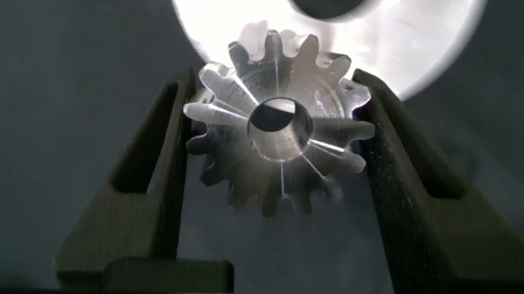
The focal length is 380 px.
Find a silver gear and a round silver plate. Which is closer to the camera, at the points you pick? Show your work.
Silver gear: pixel (280, 163), depth: about 9.7 cm
Round silver plate: pixel (402, 35), depth: about 17.1 cm
Depths: 9.7 < 17.1
Closer to the camera: silver gear
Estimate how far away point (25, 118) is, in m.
0.183
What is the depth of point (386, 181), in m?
0.091
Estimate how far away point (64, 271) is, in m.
0.063
